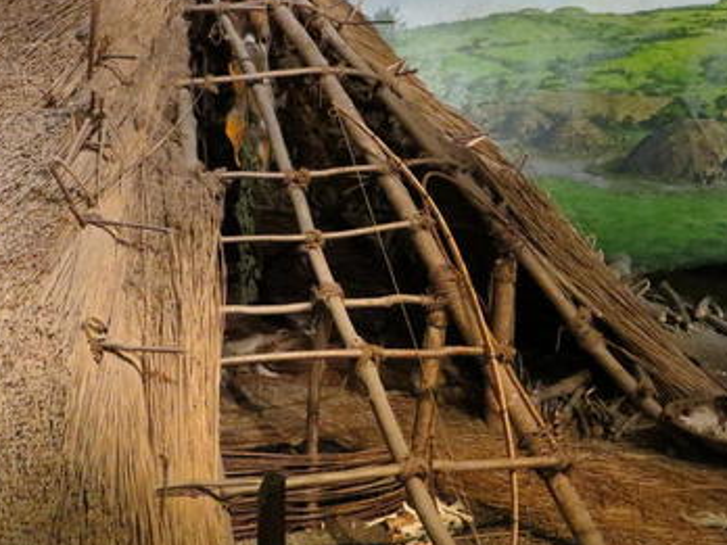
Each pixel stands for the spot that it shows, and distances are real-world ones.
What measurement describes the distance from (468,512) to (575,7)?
4.75m

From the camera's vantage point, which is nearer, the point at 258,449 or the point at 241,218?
the point at 258,449

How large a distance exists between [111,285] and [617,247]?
5.35 m

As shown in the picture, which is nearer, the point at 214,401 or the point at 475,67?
the point at 214,401

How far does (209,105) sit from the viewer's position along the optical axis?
14.0 ft

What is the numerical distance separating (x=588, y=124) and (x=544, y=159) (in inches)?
17.6

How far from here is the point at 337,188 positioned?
171 inches

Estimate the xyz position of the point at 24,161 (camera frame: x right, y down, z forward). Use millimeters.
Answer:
(-1084, -352, 2794)

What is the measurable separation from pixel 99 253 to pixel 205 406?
0.53 m

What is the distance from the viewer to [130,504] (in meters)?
2.07

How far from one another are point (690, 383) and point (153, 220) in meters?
2.44

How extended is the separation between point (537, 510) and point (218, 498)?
1.41 metres

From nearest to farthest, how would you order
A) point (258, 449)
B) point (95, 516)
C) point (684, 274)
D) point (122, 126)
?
point (95, 516)
point (122, 126)
point (258, 449)
point (684, 274)

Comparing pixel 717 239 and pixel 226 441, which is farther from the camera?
pixel 717 239

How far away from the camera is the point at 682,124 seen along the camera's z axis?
6.97 metres

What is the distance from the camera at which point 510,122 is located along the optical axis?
7286mm

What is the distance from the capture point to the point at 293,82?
158 inches

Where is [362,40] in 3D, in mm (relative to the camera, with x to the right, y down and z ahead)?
(-5, -1023, 3892)

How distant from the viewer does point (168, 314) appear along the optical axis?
242cm

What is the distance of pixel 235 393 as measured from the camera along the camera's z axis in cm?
428

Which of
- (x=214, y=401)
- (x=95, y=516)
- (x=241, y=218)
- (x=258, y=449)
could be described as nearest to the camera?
(x=95, y=516)

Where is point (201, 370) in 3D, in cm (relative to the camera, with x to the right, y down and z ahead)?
(-45, 27, 238)

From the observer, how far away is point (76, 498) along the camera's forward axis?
6.65ft
